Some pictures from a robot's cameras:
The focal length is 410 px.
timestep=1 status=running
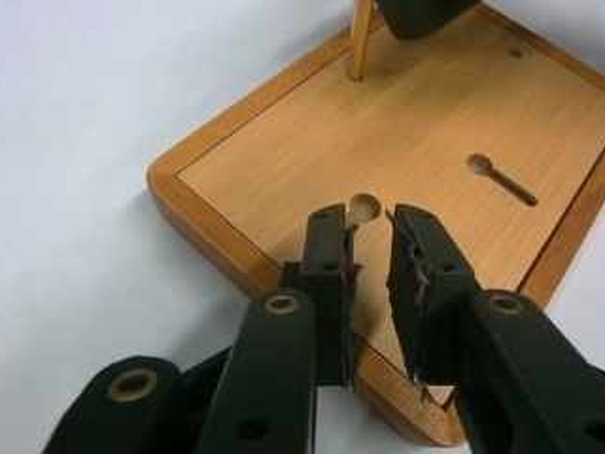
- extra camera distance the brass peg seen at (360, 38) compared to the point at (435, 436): 4.6 cm.
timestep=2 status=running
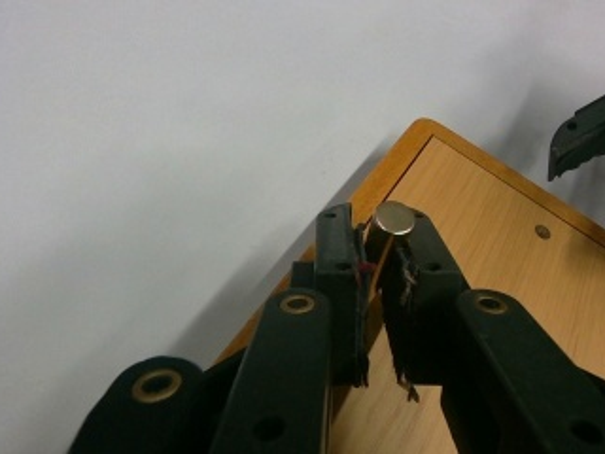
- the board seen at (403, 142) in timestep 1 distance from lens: 14.3 cm.
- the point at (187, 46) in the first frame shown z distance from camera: 18.8 cm.
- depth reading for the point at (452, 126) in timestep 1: 14.9 cm.
